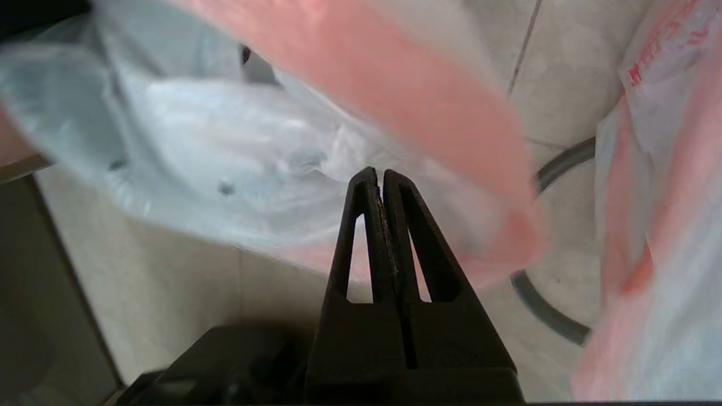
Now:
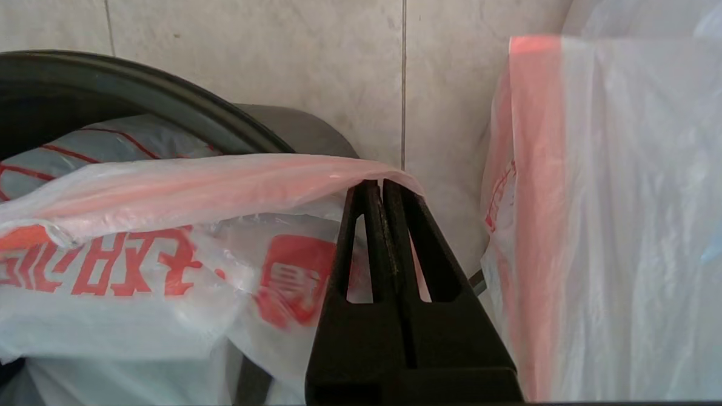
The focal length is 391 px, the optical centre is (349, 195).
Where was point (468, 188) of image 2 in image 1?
[614, 39]
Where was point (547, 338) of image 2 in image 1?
[700, 181]
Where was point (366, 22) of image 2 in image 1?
out of view
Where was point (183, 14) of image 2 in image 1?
out of view
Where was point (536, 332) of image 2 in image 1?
[686, 173]
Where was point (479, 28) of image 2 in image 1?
out of view
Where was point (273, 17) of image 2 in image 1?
out of view
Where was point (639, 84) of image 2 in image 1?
out of view
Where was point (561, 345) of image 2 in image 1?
[715, 191]
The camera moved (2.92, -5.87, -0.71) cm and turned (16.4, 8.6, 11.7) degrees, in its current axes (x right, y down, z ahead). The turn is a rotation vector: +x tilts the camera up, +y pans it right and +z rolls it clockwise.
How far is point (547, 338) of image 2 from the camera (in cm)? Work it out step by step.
Same point in image 1: (700, 181)
Lens distortion: small
Without the rotation = (700, 181) rotated by (-16.4, -8.6, -11.7) degrees = (610, 230)
Disparity in y = 230 − 338 = -108 px
Pixels from centre = 230 − 195 = 35 px
Depth = (focal length × move down − pixels from centre × move ahead) / disparity = (391 × (-5.87) − 35 × (-0.71)) / (-108) = (-2295.17 − (-24.85)) / (-108) = -2270.32 / (-108) = 21.0 cm
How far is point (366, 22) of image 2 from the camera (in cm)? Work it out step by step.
Same point in image 1: out of view, so can't triangulate
Depth ≈ 35.4 cm
